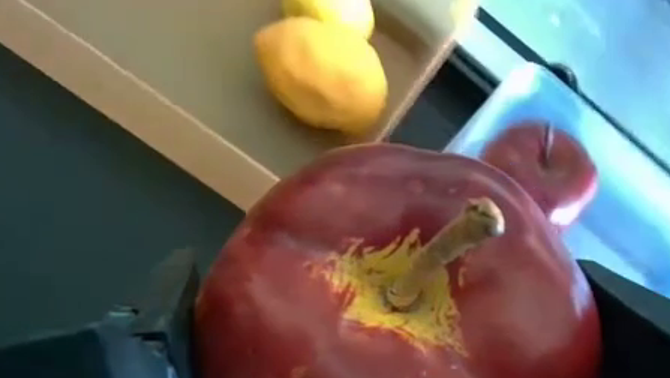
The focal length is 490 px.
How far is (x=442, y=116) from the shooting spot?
0.337 m

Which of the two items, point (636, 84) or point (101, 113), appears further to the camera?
point (636, 84)

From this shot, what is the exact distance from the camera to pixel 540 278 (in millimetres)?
75

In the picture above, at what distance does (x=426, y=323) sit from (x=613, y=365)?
34 mm

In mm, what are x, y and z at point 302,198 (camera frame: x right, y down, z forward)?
(-6, 2, 87)

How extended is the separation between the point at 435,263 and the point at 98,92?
233mm

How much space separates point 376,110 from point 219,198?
0.325 ft

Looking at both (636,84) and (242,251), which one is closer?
(242,251)

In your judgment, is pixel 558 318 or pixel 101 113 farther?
pixel 101 113

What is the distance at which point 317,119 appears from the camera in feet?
0.923

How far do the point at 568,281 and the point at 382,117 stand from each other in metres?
0.230

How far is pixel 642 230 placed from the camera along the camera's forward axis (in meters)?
0.305

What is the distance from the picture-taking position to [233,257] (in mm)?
84

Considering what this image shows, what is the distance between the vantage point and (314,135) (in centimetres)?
30.1

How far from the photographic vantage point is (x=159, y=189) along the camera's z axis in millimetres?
264

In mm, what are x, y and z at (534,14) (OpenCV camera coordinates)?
(176, -155, 419)

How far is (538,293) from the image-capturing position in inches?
2.91

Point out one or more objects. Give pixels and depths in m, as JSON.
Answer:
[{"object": "red apple", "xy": [397, 312], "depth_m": 0.075}]
